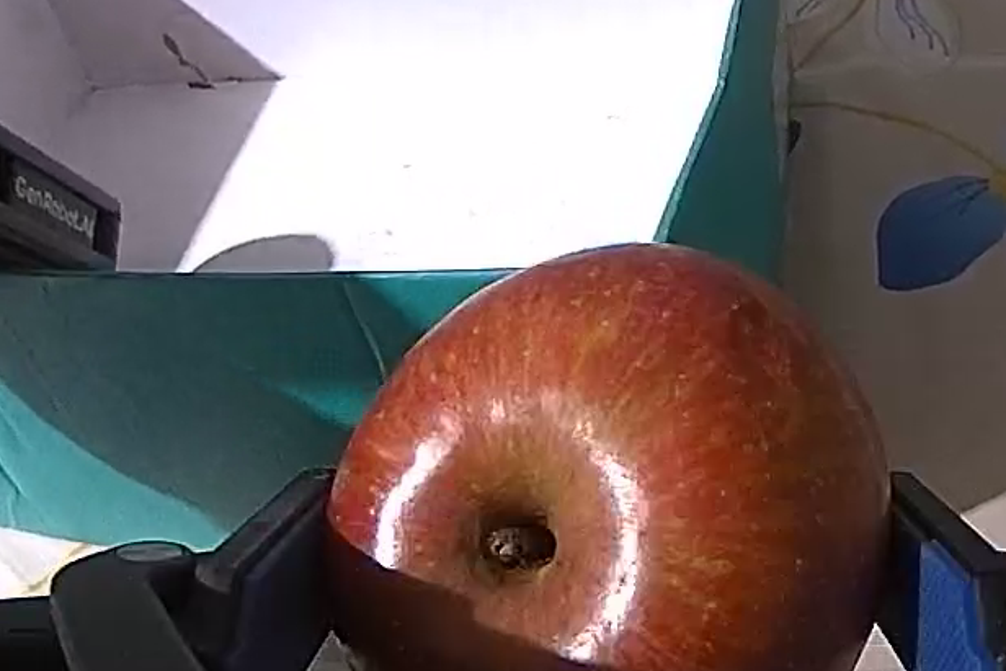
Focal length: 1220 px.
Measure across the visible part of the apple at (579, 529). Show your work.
True size ≈ 5.6 cm
Opposite edges: (326, 534), (888, 525)
Size in the image = √((888 - 326)² + (534 - 525)²) = 562 px
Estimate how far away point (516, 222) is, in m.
0.366
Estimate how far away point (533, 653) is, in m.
0.107
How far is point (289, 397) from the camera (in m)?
0.225
